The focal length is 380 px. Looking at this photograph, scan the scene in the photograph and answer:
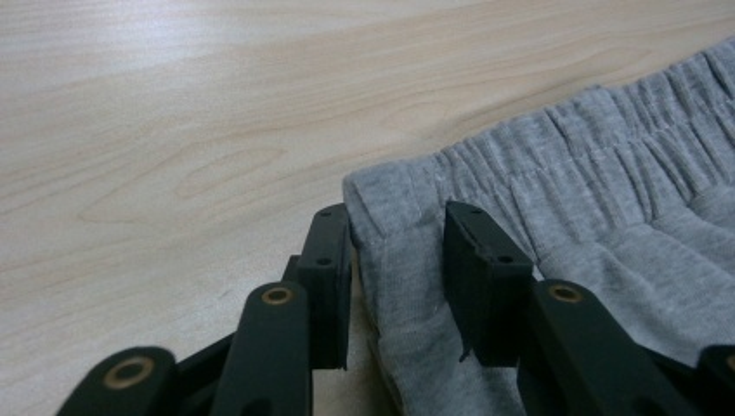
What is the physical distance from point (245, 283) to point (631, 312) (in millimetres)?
116

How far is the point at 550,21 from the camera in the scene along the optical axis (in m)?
0.193

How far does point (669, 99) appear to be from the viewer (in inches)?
6.63

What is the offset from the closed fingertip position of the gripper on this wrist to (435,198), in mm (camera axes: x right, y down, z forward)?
(11, -10, 2)

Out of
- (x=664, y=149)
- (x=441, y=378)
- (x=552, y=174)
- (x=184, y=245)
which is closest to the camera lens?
(x=441, y=378)

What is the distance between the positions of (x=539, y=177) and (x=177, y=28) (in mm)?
147

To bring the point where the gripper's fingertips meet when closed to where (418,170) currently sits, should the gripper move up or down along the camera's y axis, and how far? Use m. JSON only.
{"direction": "up", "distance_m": 0.019}

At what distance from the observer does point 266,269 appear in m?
0.115

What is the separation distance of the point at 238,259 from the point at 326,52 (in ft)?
0.298

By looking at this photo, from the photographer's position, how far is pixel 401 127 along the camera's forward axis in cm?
14.7

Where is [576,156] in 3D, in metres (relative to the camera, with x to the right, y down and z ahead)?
(0.082, -0.020, 0.147)

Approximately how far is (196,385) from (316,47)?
0.433 ft

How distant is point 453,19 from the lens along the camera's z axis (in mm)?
178

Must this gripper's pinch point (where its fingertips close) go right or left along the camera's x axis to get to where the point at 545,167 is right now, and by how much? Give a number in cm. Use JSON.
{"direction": "right", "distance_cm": 5.6}

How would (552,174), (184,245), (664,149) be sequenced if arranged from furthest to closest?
(664,149) > (552,174) > (184,245)

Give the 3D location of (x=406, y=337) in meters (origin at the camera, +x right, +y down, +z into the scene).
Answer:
(0.009, 0.031, 0.091)

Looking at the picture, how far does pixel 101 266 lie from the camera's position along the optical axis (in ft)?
0.347

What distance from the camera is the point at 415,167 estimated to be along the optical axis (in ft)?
0.379

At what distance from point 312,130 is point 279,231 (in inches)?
1.59

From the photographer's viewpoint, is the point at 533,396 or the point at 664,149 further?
the point at 664,149

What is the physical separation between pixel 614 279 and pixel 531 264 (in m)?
0.066

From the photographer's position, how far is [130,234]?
0.111 meters

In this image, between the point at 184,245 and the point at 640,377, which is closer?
the point at 640,377

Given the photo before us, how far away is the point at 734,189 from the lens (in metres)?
0.151

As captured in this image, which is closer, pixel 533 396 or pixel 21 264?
pixel 533 396

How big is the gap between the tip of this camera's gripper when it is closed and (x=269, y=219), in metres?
0.042

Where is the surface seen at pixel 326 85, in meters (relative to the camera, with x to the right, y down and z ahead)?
(-0.016, -0.048, 0.147)
